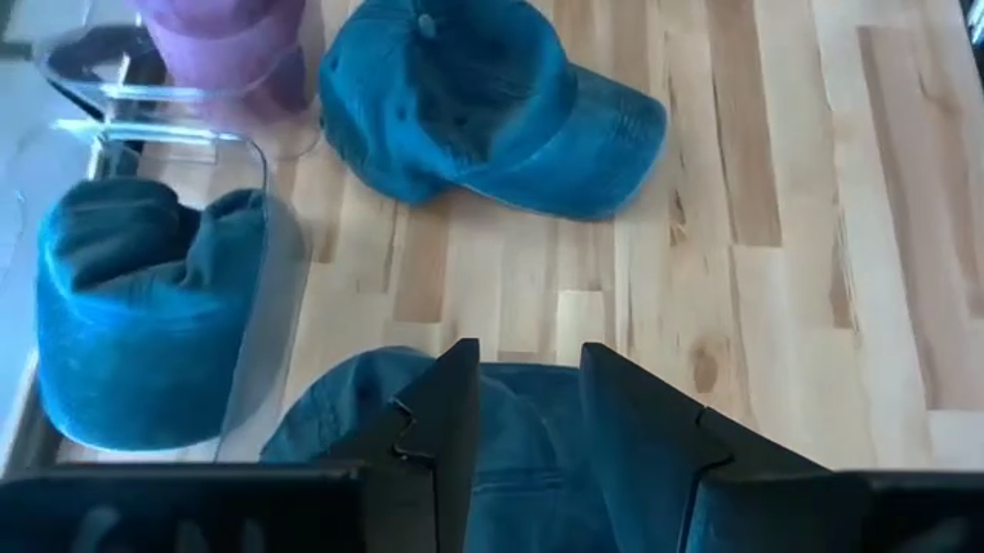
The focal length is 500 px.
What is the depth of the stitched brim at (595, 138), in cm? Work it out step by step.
Physical span ≈ 12.3 cm
Endpoints: (532, 209), (637, 92)
Apparent span = sqrt((637 - 532)^2 + (209 - 92)^2) = 157 px
Depth = focal length * physical span / apparent span = 500 * 12.3 / 157 = 39.2 cm
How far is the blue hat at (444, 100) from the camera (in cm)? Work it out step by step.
Physical span ≈ 26.8 cm
Endpoints: (320, 89), (666, 120)
Apparent span = sqrt((666 - 320)^2 + (120 - 89)^2) = 347 px
Depth = focal length * physical span / apparent span = 500 * 26.8 / 347 = 38.6 cm
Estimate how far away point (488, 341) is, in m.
0.381
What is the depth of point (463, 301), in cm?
39.0
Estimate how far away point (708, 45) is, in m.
0.453
